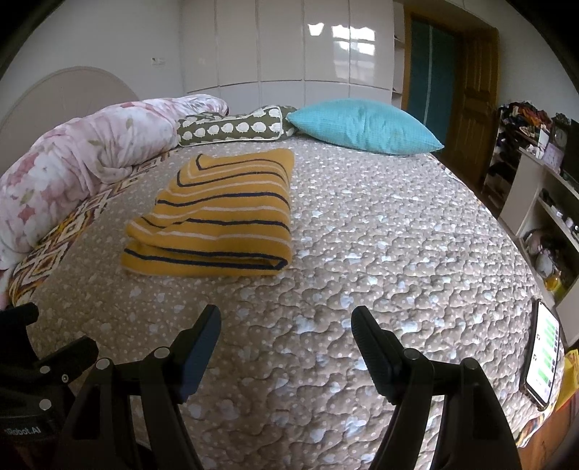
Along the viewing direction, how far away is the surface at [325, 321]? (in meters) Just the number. 0.184
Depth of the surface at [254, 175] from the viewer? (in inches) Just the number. 10.8
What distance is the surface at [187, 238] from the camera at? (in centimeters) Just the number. 22.4
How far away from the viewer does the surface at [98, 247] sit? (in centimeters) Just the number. 27.6
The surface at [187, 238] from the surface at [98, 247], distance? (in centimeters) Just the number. 21.6
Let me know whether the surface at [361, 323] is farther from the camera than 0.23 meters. No
